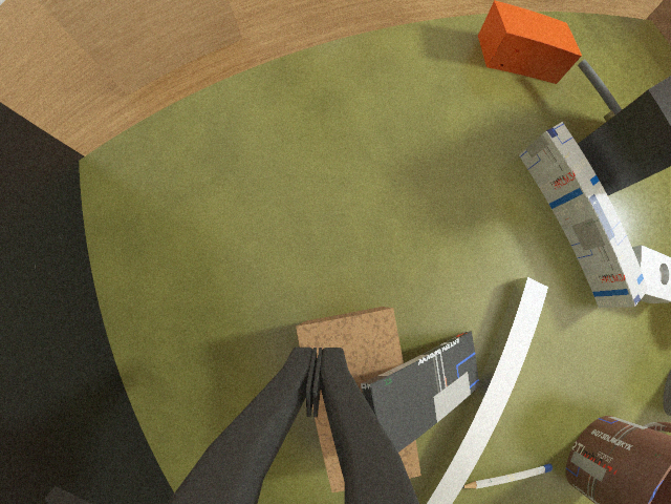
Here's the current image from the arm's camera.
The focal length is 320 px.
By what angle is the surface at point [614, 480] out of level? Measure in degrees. 89 degrees
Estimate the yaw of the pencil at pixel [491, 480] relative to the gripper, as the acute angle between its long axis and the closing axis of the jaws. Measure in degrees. 1 degree
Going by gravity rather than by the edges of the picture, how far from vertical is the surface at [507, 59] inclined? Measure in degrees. 1 degree
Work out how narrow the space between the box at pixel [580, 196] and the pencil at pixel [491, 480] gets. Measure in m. 0.16 meters
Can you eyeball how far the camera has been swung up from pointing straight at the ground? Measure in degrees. 9 degrees
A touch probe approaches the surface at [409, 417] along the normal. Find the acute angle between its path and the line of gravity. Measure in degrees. 42 degrees
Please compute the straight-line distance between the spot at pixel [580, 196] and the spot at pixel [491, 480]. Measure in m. 0.26 meters
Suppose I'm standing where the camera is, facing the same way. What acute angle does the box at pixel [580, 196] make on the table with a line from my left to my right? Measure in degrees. 60 degrees
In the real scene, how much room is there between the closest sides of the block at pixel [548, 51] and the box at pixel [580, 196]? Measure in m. 0.09 meters
